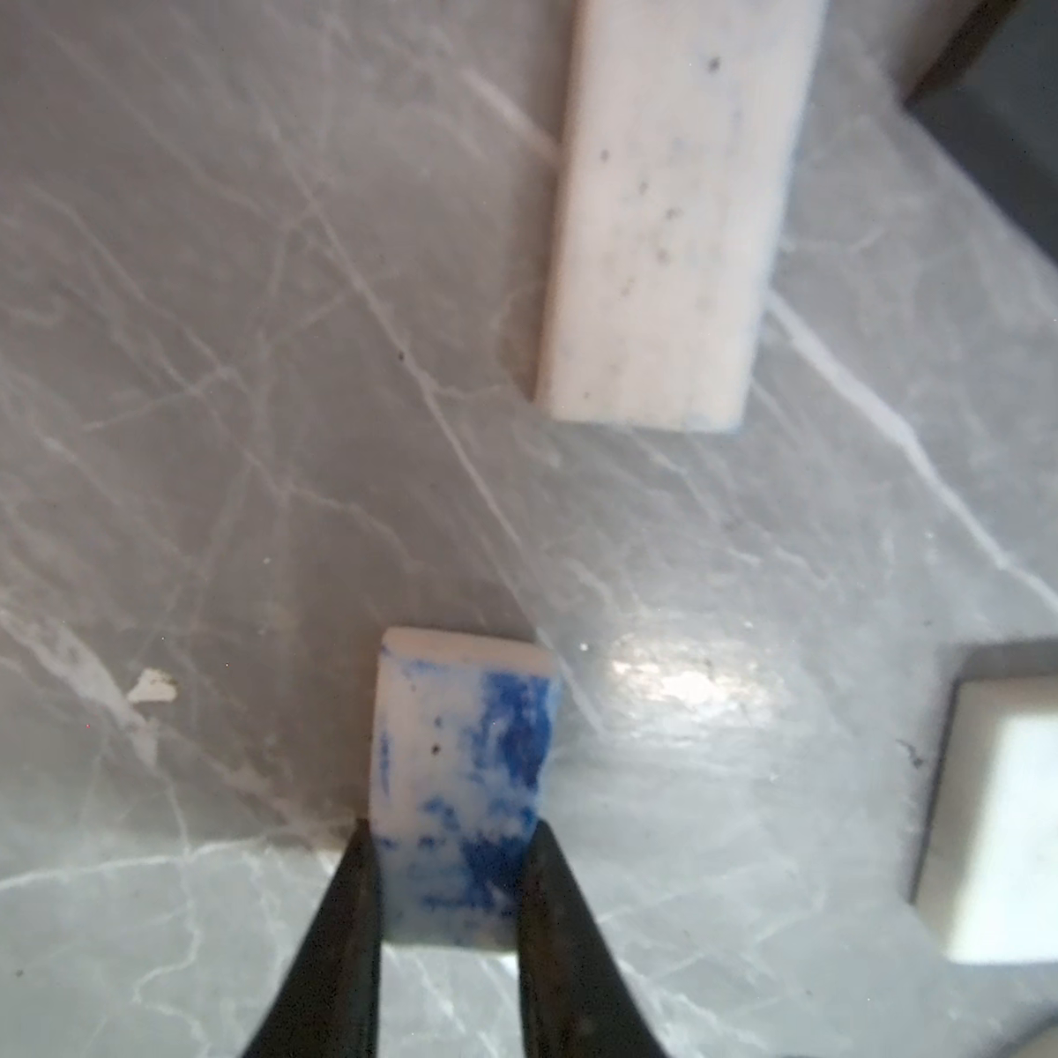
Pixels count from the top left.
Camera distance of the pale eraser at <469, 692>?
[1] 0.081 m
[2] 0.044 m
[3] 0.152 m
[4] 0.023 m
[1] 0.081 m
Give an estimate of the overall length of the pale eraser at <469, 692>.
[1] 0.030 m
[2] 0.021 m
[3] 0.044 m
[3] 0.044 m
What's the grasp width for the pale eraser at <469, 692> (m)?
0.024 m
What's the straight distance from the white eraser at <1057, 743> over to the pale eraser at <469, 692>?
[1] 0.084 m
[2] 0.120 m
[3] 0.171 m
[1] 0.084 m
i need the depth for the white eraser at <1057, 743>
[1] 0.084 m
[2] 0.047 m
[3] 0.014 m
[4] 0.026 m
[1] 0.084 m
